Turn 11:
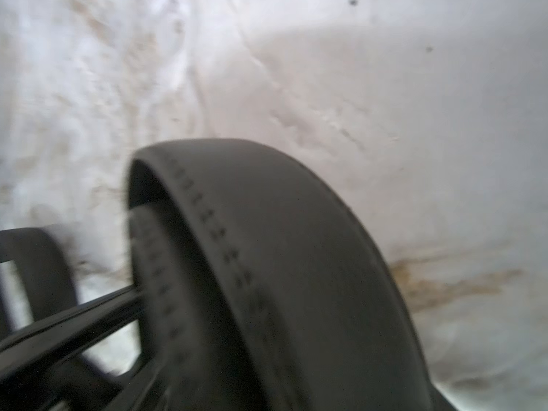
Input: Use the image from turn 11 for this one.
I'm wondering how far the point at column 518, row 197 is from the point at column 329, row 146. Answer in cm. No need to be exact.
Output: Around 6 centimeters, point to point.
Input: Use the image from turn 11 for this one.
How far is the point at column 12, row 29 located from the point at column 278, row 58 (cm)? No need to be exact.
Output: Straight line: 31 centimeters.
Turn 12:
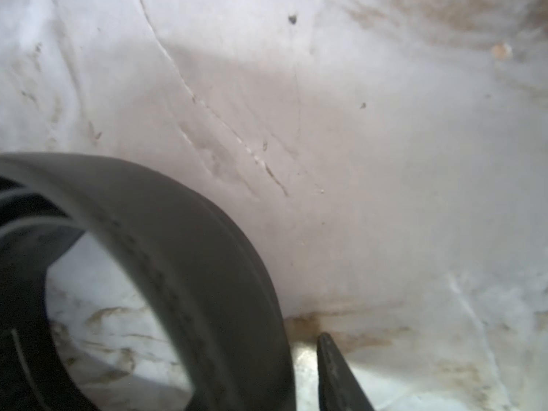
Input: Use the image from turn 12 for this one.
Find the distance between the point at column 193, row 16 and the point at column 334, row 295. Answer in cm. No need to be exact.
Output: They're about 11 centimeters apart.
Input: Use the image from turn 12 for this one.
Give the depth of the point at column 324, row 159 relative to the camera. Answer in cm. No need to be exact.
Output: Approximately 9 centimeters.
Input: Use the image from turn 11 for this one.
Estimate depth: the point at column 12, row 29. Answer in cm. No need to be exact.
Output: I'd say 25 centimeters.
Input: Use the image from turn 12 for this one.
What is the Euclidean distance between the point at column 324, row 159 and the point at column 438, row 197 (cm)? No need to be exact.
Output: About 4 centimeters, straight-line.
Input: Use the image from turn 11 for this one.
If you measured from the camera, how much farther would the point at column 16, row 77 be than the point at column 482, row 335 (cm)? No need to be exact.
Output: By about 17 centimeters.
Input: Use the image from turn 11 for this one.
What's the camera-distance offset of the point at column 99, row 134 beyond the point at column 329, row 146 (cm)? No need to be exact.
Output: I'd say 8 centimeters.
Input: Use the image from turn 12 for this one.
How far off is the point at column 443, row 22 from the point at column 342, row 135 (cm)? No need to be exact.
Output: They're about 4 centimeters apart.
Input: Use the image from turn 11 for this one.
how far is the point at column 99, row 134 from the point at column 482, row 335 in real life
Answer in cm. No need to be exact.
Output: Straight line: 25 centimeters.
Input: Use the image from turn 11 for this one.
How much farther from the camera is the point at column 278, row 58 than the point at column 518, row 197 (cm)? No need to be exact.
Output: Around 4 centimeters, I think.
